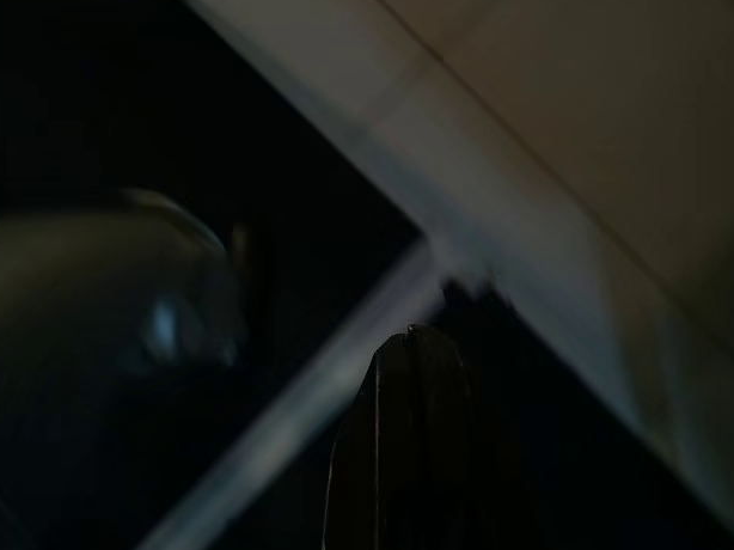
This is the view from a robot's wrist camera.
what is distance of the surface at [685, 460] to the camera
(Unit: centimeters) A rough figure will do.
About 72 cm.
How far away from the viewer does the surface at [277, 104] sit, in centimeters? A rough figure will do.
About 63 cm.
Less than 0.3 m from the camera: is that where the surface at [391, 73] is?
No.
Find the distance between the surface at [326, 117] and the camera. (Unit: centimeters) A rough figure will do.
About 64 cm.
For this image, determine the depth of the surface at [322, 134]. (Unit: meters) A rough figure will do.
About 0.64 m.
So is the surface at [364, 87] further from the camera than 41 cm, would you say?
Yes.
